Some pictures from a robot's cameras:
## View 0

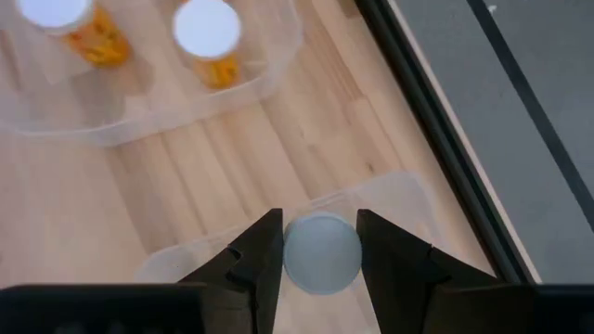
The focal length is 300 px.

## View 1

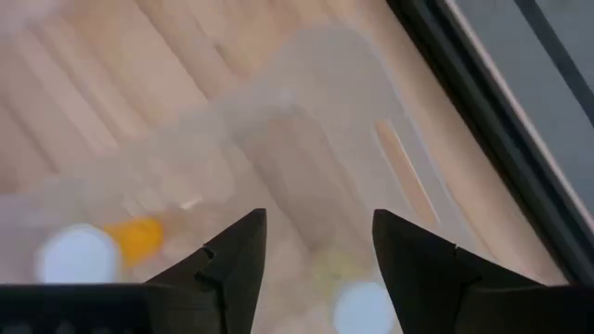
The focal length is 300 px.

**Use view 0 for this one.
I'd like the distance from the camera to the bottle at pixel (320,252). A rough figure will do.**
About 95 mm from the camera.

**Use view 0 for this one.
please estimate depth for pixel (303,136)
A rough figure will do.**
Approximately 280 mm.

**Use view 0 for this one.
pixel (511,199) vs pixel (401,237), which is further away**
Pixel (511,199) is farther.

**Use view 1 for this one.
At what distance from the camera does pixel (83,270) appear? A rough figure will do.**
Looks like 111 mm.

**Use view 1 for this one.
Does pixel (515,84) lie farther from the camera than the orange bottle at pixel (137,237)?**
yep

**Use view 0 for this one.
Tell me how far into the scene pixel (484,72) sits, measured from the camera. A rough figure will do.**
It's roughly 1091 mm from the lens.

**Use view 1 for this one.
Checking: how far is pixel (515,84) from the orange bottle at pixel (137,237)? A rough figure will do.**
roughly 250 mm

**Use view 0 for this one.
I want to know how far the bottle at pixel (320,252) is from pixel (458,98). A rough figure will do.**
Looks like 1157 mm.

